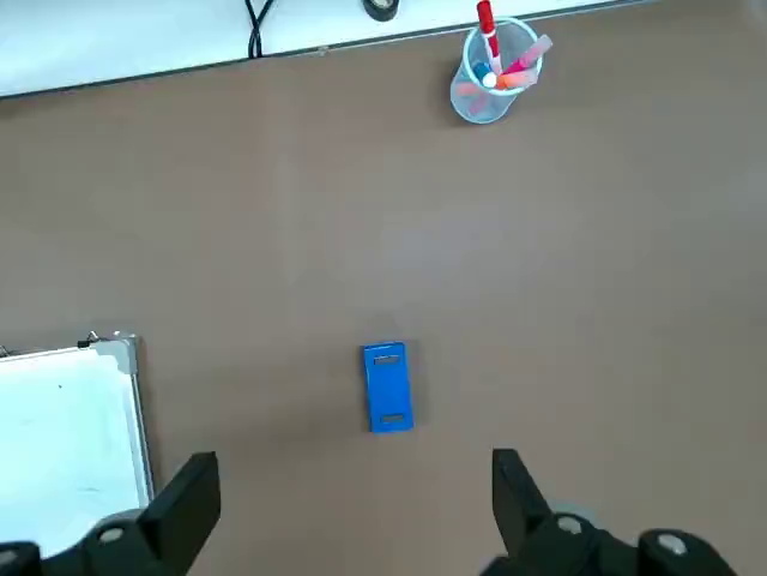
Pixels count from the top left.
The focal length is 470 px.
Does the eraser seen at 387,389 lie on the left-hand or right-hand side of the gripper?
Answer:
Right, judging by the image.
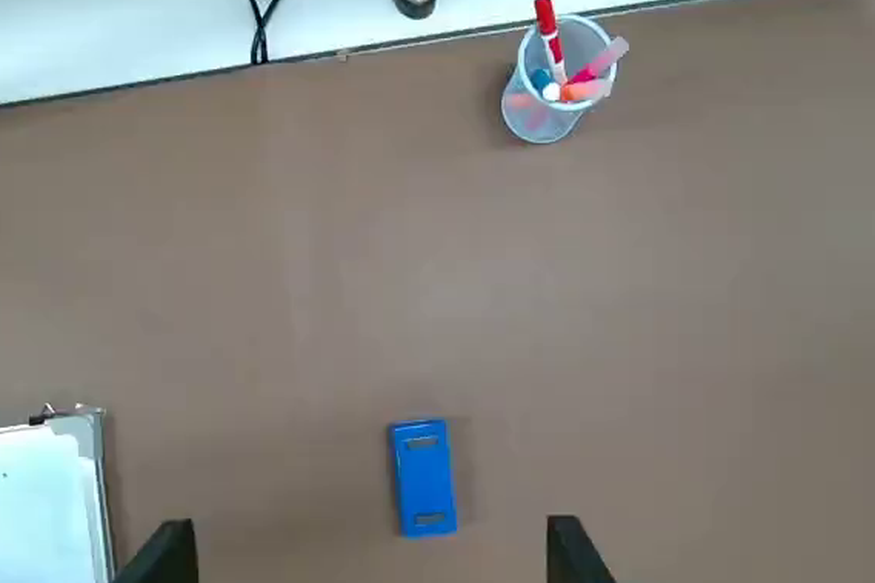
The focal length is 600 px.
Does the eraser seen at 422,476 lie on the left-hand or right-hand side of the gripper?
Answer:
Right, judging by the image.
